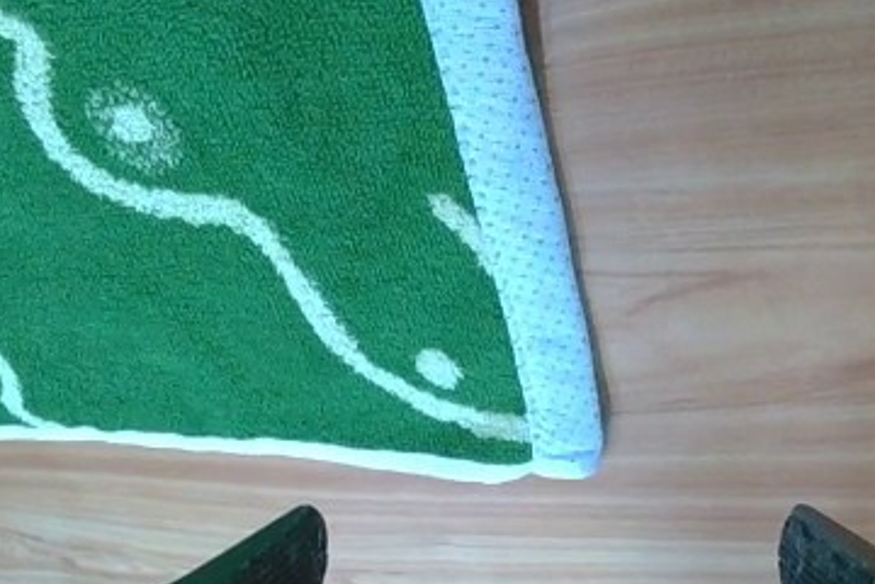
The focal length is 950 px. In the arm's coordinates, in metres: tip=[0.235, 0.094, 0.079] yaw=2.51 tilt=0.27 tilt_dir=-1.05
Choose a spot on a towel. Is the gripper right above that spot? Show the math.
Towel: at (173, 156)
Going straight down, the gripper lands at: (632, 286)
Gap right in the image ~ -0.098 m
Gap up in the image ~ 0.019 m
Image right, in the arm's axes = (cos(yaw), sin(yaw)) = (cos(2.51), sin(2.51)) = (-0.807, 0.590)
Image up, in the arm's axes = (-sin(yaw), cos(yaw)) = (-0.590, -0.807)
Move = gap right * image right + gap up * image up = -0.098 * (-0.807, 0.590) + 0.019 * (-0.590, -0.807) = (0.068, -0.073) m
Target = tip + move = (0.235, 0.094) + (0.068, -0.073) = (0.303, 0.021) m
Length of the move = sqrt(0.068**2 + (-0.073)**2) = 0.100 m
Lined up (within 0.02 m)? 0.100 >= 0.02, so no
